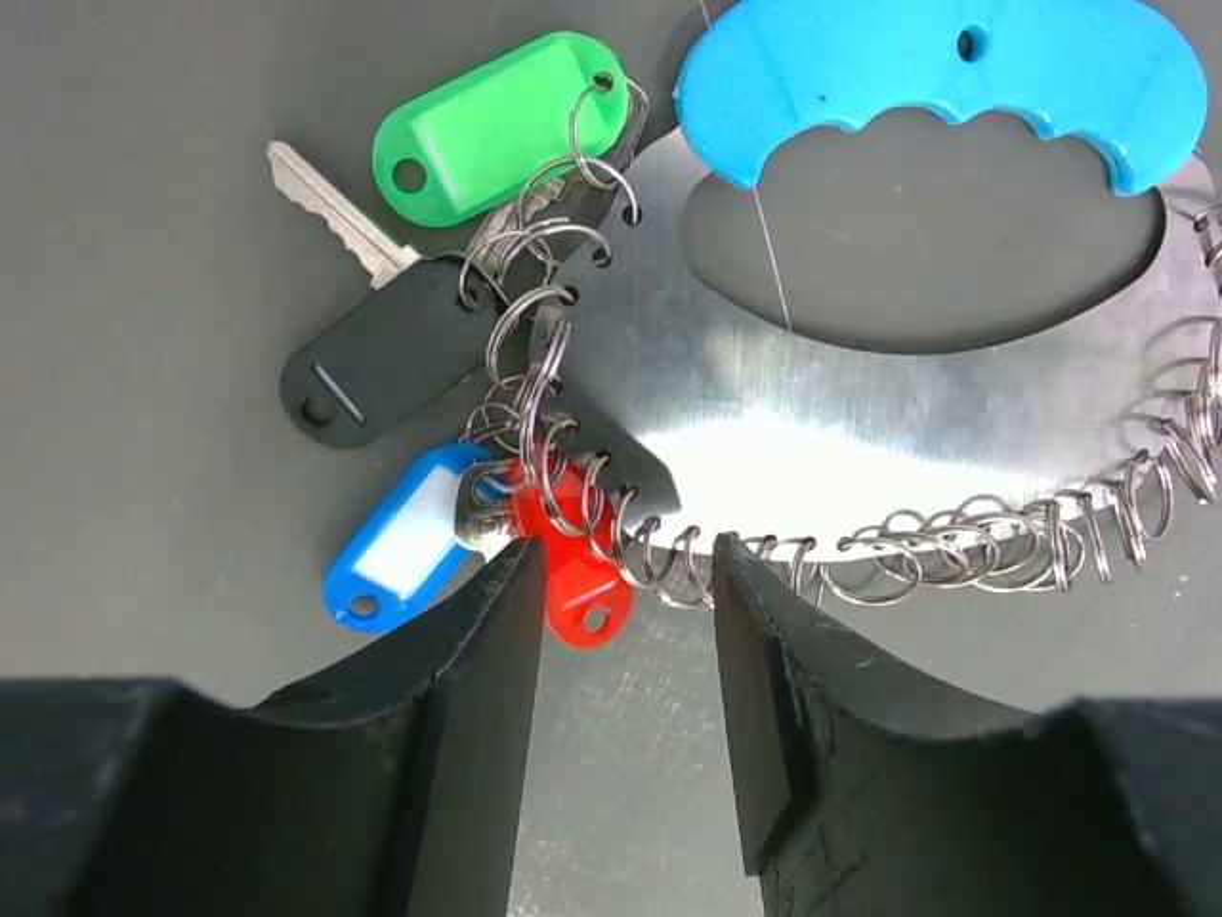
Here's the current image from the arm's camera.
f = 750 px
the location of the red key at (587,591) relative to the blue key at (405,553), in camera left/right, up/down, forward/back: 1.5 inches to the right, 0.4 inches down and 0.3 inches forward
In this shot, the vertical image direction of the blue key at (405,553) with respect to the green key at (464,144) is down.
